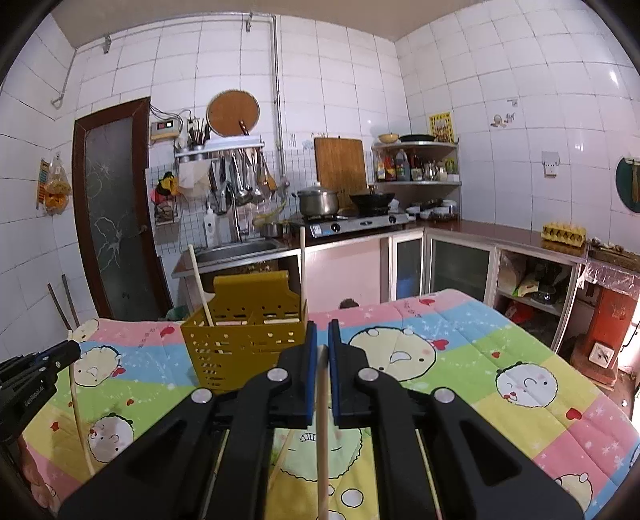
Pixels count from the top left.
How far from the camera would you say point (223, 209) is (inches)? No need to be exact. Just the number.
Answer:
55
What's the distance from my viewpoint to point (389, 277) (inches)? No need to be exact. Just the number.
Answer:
60
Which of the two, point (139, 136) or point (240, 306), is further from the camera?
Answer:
point (139, 136)
